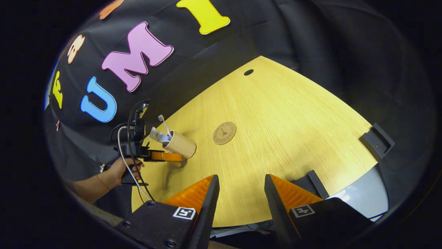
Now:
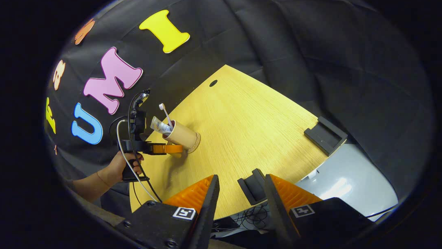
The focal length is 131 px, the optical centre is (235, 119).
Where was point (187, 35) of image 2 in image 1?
[227, 19]
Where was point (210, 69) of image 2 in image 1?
[245, 58]
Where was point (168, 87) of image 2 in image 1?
[197, 70]
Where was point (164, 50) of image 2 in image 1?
[201, 31]
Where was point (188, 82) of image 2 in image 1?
[219, 69]
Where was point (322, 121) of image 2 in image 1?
[376, 127]
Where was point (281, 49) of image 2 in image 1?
[322, 50]
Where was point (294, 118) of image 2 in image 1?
[349, 121]
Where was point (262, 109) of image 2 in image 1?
[314, 107]
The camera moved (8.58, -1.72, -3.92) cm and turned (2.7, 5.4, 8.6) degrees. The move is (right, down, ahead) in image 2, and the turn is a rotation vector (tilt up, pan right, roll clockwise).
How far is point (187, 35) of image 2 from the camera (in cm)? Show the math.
In image 1: (227, 19)
Lens distortion: too large to triangulate
Depth by eye ≈ 51.5 cm
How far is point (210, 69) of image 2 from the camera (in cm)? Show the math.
In image 1: (245, 58)
Lens distortion: too large to triangulate
Depth by eye ≈ 71.5 cm
